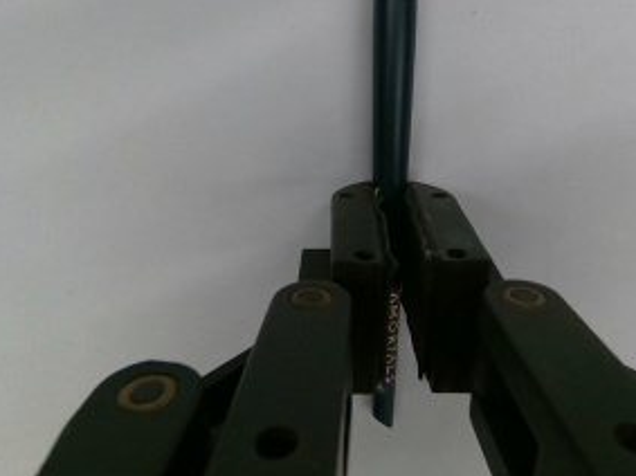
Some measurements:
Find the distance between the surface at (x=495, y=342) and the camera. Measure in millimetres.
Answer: 66
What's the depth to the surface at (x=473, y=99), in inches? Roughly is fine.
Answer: 4
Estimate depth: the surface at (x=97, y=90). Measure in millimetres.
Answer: 99
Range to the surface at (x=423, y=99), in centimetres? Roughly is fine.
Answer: 10
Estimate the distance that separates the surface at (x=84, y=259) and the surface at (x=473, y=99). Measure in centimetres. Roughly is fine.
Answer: 9
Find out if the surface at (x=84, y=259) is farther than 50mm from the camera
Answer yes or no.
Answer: yes
